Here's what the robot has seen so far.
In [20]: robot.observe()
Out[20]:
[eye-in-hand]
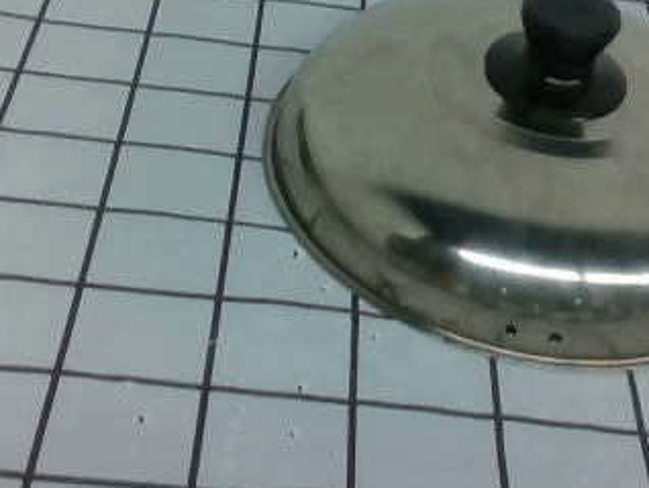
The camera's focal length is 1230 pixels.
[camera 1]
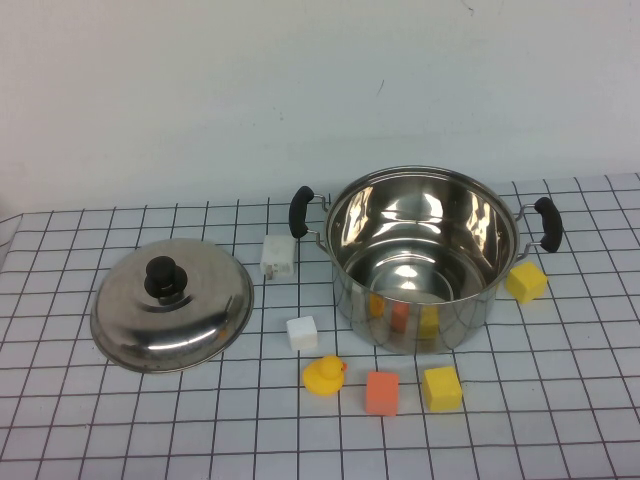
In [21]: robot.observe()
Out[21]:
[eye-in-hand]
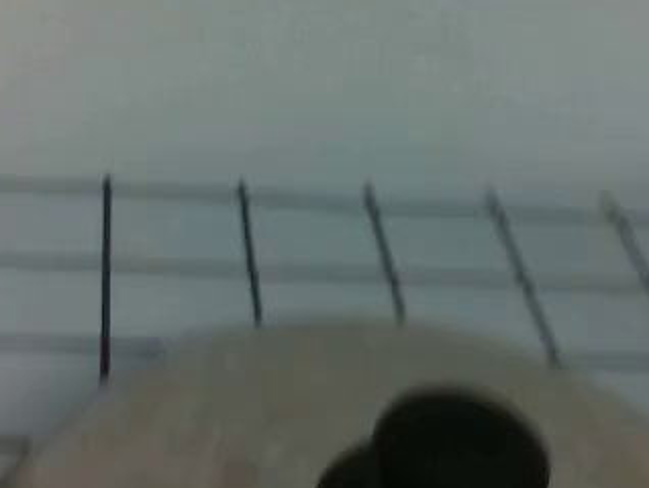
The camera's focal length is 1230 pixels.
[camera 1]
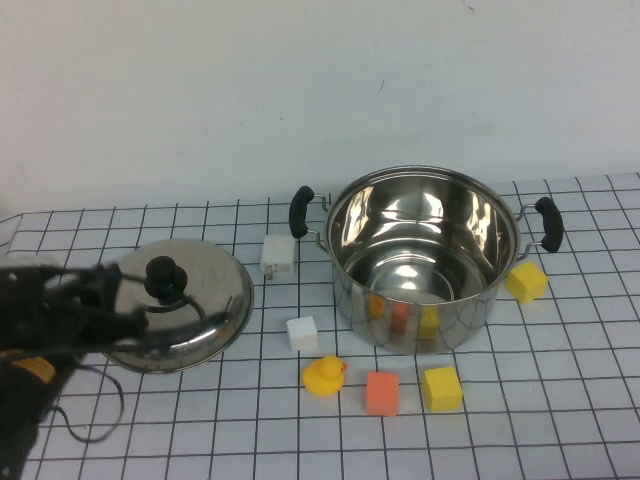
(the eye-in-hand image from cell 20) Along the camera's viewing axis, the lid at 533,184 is 456 millimeters out.
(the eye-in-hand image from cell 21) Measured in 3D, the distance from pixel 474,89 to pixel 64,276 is 179 millimeters.
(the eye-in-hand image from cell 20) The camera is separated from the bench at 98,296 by 441 millimeters.
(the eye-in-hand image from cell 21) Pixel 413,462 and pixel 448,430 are 16 millimeters apart.
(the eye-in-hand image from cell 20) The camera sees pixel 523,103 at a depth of 486 millimeters.
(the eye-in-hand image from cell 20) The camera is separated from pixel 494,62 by 506 millimeters.
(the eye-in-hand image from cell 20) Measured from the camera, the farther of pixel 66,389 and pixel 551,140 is pixel 551,140.
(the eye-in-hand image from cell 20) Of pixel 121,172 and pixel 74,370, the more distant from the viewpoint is pixel 121,172.
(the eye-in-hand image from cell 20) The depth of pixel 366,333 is 444 millimeters.
